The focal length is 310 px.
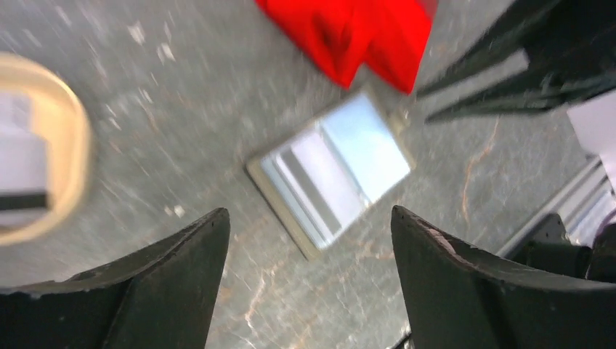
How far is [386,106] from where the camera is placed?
35.0cm

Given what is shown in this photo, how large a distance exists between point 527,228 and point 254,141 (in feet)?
1.313

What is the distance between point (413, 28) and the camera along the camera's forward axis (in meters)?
0.377

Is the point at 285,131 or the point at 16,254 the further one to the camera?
the point at 285,131

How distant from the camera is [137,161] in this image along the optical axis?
9.12 inches

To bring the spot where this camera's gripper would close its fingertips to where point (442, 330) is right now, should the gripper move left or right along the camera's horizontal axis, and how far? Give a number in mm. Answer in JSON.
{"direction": "right", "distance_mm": 40}

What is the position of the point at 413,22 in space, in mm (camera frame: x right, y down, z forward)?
(122, -186, 380)

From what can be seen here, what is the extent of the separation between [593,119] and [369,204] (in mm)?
505

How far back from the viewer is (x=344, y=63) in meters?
0.284

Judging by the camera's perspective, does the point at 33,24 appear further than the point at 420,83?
No

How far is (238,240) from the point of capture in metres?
0.256

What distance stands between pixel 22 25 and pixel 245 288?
244mm

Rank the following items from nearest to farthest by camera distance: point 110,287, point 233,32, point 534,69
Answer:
point 110,287, point 534,69, point 233,32

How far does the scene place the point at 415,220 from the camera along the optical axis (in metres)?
0.120

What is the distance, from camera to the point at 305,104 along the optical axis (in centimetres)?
30.4

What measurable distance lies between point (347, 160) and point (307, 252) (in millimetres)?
94

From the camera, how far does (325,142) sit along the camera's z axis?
0.965ft

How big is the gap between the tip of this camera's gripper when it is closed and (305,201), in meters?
0.122

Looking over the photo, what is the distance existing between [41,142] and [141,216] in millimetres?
77

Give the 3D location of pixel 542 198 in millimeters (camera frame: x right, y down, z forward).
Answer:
(343, 34, 465)

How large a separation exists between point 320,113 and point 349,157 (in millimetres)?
52

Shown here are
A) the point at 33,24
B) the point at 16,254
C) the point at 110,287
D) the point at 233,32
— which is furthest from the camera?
the point at 233,32

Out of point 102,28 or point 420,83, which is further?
point 420,83

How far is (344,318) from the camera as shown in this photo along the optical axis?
0.289m

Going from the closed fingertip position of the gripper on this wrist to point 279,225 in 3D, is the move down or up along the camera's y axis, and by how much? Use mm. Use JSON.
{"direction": "down", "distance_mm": 25}

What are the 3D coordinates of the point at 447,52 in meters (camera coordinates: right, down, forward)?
(0.179, -0.163, 0.415)

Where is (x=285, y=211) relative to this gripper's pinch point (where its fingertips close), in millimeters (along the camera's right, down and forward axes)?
(-22, 13, 121)
